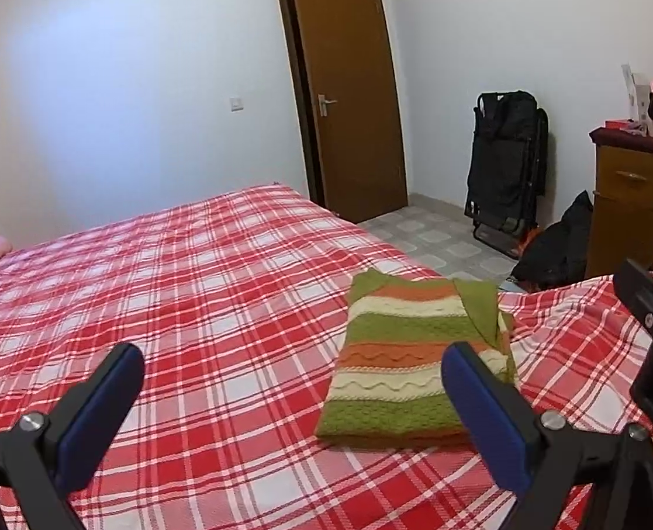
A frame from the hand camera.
Give the depth of the spot at x=339, y=61 relative to the camera. Use centimeters. Just the number.

231.0

Give the depth of the spot at x=468, y=274 relative to the camera. Use centimeters. Just the number.

181.8

Give the depth of the spot at x=497, y=499 relative to the camera. Use centimeters. Just the number.

23.6

Give the depth of the spot at x=161, y=404 relative to the camera. Use centimeters. Just the number.

39.5

Give the depth of the spot at x=87, y=495 relative to the camera. Use centimeters. Just the number.

25.4

Give the depth of the spot at x=192, y=249 relative to the camera. Use centimeters. Just the number.

91.5

The spot at x=569, y=69 — depth (centimeters)? Just the number.

131.1

What's the length of the vector from the spot at x=569, y=69 to the spot at x=468, y=274 (centimeters)? Just the number.

124.0

